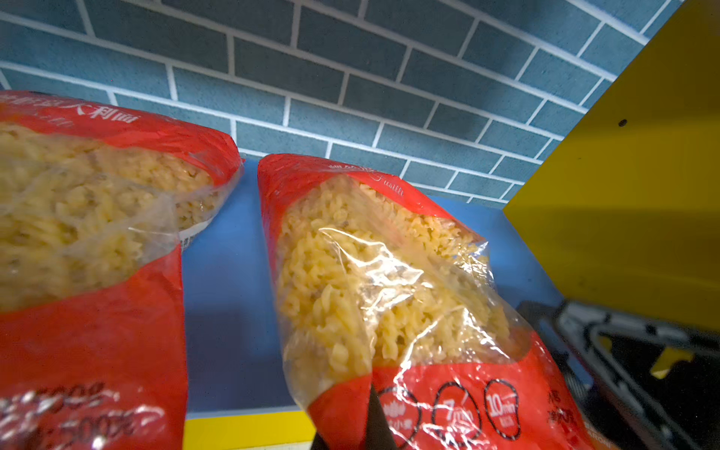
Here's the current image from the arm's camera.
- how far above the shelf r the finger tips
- The tips are 0.051 meters up.
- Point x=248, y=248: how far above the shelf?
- It's 0.000 meters up.
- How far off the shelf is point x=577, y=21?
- It's 0.179 meters up.
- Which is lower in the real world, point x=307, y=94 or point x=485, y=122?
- Point x=307, y=94 is lower.
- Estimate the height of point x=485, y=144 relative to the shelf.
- Its height is 0.031 meters.
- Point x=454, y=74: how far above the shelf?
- It's 0.098 meters up.
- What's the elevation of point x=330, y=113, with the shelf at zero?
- Its height is 0.019 meters.
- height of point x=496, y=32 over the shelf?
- Its height is 0.145 meters.
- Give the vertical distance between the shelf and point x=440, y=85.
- Its height is 0.083 meters.
